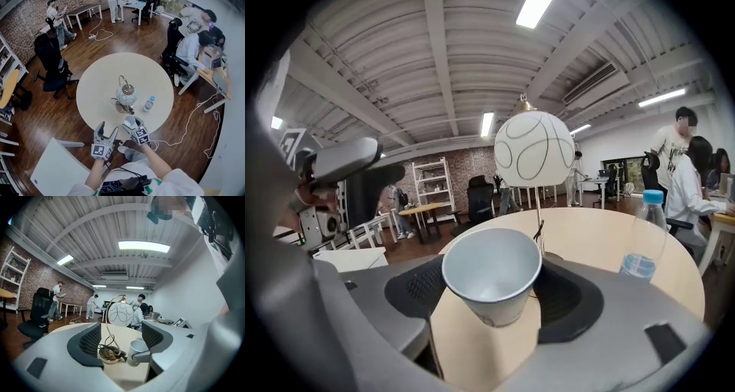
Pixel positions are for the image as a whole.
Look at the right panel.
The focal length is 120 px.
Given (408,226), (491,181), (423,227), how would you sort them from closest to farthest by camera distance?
1. (408,226)
2. (423,227)
3. (491,181)

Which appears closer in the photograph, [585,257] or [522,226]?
[585,257]

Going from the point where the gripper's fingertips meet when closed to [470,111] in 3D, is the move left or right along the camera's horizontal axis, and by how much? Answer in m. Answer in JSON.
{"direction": "left", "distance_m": 0.561}

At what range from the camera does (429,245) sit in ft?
6.809

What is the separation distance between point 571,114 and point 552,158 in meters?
4.228

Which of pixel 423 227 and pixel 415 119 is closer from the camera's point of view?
pixel 415 119

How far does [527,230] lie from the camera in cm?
58.8

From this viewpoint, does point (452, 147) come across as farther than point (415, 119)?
Yes

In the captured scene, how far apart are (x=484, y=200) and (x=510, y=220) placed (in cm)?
94.1

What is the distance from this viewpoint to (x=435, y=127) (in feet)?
9.546

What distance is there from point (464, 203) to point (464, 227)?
253.4 cm

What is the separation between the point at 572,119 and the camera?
3.188 m

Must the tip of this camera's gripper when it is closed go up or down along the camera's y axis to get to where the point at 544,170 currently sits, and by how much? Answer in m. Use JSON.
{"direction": "up", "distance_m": 0.089}

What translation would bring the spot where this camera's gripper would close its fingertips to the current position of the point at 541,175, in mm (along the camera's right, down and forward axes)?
(73, -83, 40)

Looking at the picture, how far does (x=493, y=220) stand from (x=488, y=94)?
2.765 m

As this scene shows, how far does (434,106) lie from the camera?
204.1 centimetres

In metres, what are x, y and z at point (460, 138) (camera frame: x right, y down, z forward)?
(-1.019, -1.900, 3.402)

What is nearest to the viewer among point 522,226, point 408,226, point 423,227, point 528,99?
point 522,226

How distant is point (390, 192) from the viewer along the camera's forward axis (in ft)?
11.097

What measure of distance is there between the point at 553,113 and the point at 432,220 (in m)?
5.286

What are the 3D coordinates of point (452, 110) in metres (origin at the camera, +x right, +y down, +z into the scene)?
(-0.859, -1.874, 2.047)

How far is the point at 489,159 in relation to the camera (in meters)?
4.081

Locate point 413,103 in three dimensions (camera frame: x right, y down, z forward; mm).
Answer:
(-1669, -1988, 1729)

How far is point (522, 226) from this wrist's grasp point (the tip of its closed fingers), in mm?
592

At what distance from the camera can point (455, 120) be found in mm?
2460

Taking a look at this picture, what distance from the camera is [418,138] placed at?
3222 mm

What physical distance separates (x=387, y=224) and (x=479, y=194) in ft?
14.132
